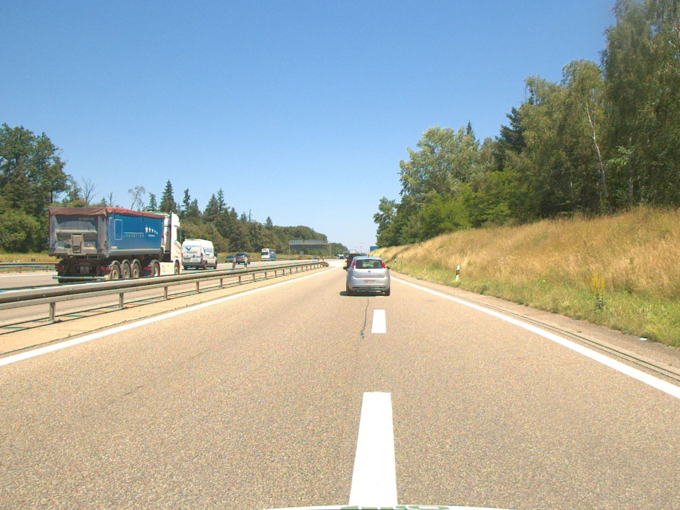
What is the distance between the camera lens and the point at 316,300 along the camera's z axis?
77.2 ft

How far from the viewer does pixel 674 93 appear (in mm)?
37440

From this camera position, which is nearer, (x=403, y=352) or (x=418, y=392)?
(x=418, y=392)

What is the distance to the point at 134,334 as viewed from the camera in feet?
43.9

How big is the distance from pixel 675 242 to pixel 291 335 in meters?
11.8

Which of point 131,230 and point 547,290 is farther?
point 131,230

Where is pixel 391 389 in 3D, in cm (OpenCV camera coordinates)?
(60, 149, 796)

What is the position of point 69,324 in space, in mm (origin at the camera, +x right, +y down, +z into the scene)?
(-5770, 1417, 14825)

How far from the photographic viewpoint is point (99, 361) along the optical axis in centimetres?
1007

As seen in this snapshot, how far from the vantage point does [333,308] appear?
20269mm

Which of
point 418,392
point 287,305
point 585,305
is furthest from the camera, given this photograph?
point 287,305

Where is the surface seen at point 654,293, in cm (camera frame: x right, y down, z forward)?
(777, 90, 1673)

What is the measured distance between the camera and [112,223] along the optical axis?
30.1m

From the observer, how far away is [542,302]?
65.0ft

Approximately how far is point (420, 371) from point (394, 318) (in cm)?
768

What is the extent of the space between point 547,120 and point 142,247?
39030 millimetres

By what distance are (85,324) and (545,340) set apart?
9443 mm

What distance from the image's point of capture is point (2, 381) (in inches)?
323

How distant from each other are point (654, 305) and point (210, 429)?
12383 mm

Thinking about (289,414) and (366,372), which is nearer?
(289,414)

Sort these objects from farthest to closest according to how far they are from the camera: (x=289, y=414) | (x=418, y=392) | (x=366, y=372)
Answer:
(x=366, y=372) → (x=418, y=392) → (x=289, y=414)

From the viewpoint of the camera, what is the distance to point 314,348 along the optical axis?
453 inches

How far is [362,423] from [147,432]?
1.90 meters
